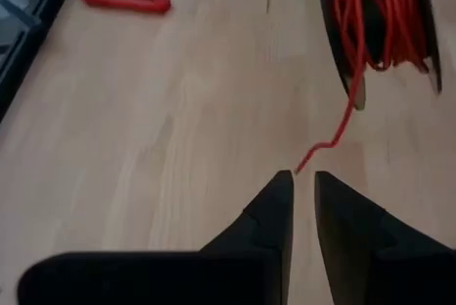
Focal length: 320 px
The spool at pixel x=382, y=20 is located 8cm from the end effector's fingertips.
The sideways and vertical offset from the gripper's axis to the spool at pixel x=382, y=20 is 3cm to the right and 5cm up.
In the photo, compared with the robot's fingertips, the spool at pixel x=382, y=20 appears higher.
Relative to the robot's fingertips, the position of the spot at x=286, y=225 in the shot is lower.
